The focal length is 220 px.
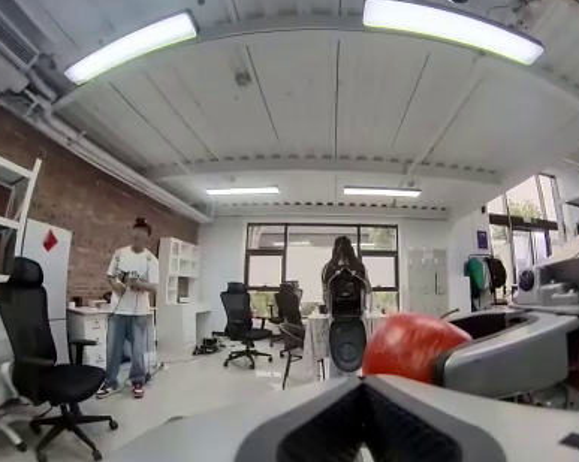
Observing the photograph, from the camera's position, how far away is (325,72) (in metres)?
1.682

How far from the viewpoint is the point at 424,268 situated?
3.805 meters

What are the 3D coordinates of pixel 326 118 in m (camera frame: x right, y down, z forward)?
(0.339, -1.170, 2.231)

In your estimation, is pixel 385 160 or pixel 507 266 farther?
pixel 507 266

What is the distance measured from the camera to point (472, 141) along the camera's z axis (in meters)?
2.022

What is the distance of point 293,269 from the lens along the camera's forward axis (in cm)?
429.3

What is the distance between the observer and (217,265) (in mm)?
4416

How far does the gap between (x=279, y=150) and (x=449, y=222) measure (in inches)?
147.47

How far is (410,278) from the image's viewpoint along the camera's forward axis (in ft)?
12.495

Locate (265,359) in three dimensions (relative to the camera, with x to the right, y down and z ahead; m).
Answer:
(-0.379, 1.647, 2.680)

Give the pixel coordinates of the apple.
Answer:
(413,344)

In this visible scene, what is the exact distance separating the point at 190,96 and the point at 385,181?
274.0 cm

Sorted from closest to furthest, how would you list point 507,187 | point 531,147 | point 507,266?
point 531,147
point 507,187
point 507,266

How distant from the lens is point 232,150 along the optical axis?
2.910 metres

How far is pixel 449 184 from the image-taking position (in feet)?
9.823

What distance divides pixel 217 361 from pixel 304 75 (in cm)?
319.3

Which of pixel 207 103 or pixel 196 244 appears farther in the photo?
pixel 196 244

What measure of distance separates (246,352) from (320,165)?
8.441ft
